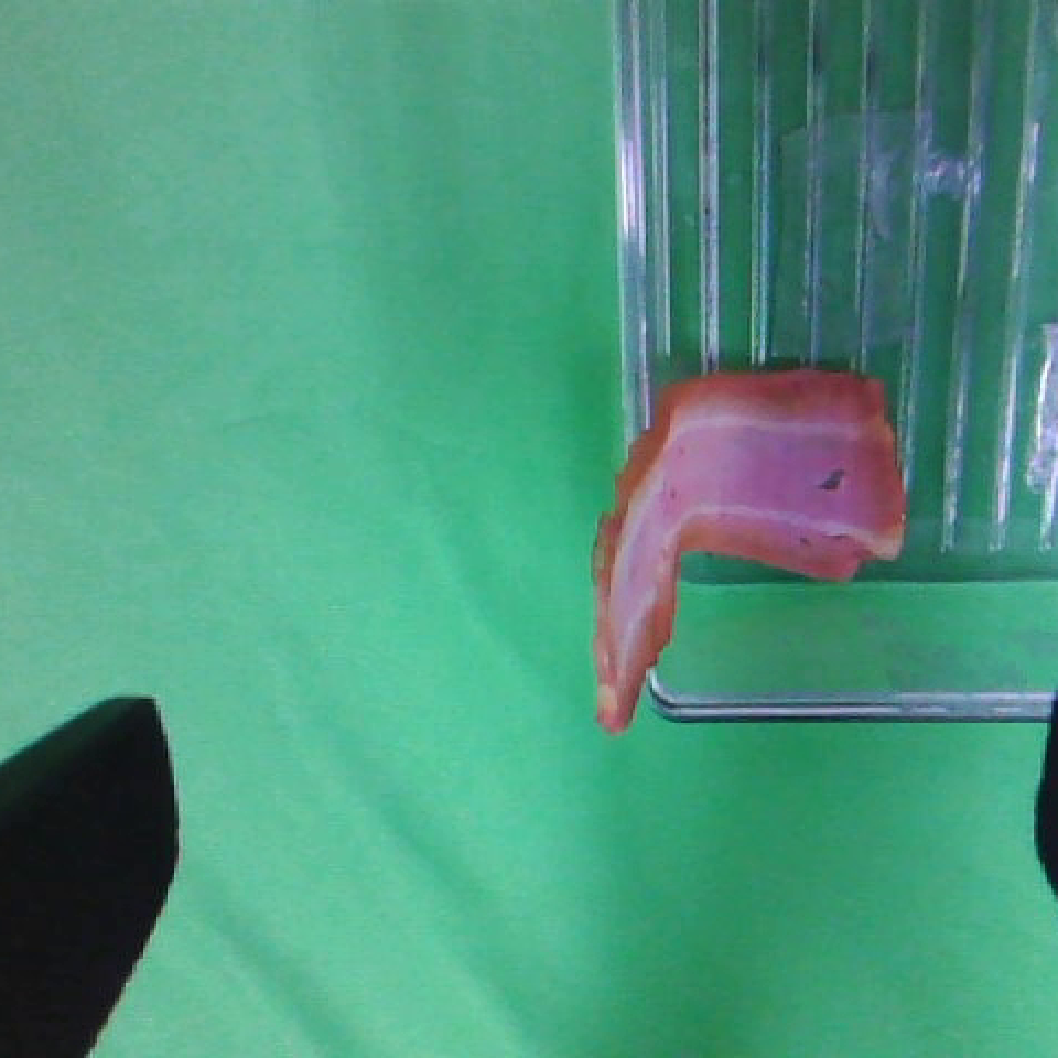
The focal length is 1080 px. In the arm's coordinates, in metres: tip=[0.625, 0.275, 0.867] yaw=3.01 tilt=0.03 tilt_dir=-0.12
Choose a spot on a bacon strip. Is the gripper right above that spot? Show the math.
Bacon strip: at (765, 468)
Spot straight below the gripper: (611, 598)
Offset right in the image ~ 0.034 m
Offset up in the image ~ -0.011 m (as if seen from straight overhead; perspective puts the point's pixel above the landing spot)
Image right, in the arm's axes = (cos(yaw), sin(yaw)) = (cos(3.01), sin(3.01)) = (-0.991, 0.131)
Image up, in the arm's axes = (-sin(yaw), cos(yaw)) = (-0.131, -0.991)
Move = offset right * image right + offset up * image up = 0.034 * (-0.991, 0.131) + (-0.011) * (-0.131, -0.991) = (-0.032, 0.015) m
Goal = tip + move = (0.625, 0.275) + (-0.032, 0.015) = (0.593, 0.290) m
Distance to move = sqrt((-0.032)**2 + 0.015**2) = 0.035 m
Lined up (within 0.02 m)? 0.035 >= 0.02, so no
